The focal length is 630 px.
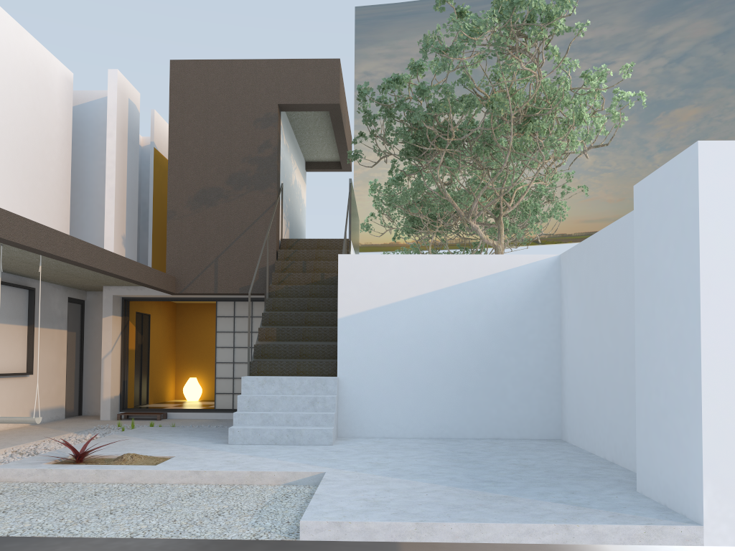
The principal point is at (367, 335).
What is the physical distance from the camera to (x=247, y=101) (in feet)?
33.2

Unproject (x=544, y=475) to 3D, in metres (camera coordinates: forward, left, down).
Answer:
(5.23, -1.46, 1.16)

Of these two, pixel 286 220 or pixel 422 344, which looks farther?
pixel 286 220

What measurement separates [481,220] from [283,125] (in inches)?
239

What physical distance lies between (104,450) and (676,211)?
5.60 meters

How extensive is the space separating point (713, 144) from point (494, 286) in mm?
4086

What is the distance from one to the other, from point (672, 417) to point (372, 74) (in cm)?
2101

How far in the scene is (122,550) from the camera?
220 inches

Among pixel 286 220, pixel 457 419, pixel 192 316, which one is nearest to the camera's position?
pixel 457 419

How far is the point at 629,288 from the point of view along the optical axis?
5527mm

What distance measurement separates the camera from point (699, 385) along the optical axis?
12.1 ft

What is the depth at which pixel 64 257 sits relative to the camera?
6.56 m

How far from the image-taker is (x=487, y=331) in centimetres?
773

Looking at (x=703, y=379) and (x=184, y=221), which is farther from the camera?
(x=184, y=221)

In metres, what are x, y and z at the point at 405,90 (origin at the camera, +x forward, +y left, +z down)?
(22.30, -1.33, -8.61)

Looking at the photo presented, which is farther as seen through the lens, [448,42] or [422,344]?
[448,42]

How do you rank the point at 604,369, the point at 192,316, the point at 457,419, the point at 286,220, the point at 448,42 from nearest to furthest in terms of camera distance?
the point at 604,369, the point at 457,419, the point at 286,220, the point at 192,316, the point at 448,42

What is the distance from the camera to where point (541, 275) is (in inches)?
305

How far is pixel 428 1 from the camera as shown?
22.2m

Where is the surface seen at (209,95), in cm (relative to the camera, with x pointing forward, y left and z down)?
(1013, 253, -384)

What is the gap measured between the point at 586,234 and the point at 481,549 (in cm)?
1649

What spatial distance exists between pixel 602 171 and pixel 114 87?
49.5 ft

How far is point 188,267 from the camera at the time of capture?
32.9 feet
